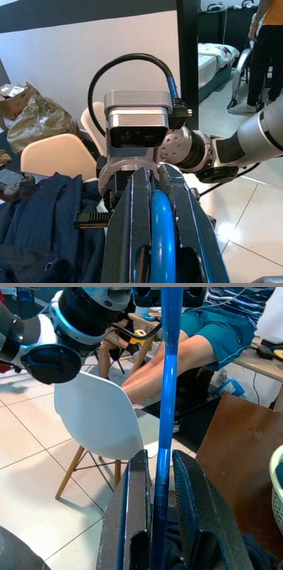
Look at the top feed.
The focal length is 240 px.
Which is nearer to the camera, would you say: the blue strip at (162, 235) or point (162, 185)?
blue strip at (162, 235)
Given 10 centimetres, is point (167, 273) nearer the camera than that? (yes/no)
Yes
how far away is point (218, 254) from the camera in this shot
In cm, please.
6.6
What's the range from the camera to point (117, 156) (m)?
0.218
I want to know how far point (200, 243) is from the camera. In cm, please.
6.7
